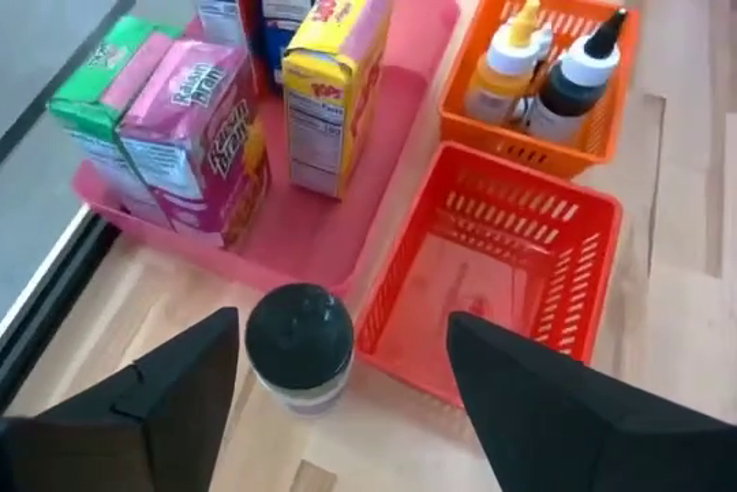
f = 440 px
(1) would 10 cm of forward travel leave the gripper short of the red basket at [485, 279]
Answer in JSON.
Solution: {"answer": true}
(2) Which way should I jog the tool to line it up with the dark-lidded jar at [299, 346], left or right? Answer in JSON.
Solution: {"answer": "left"}
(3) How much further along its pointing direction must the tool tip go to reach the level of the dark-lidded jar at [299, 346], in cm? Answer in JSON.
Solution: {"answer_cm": 5.8}
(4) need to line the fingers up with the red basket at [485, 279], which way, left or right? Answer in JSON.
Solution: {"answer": "right"}
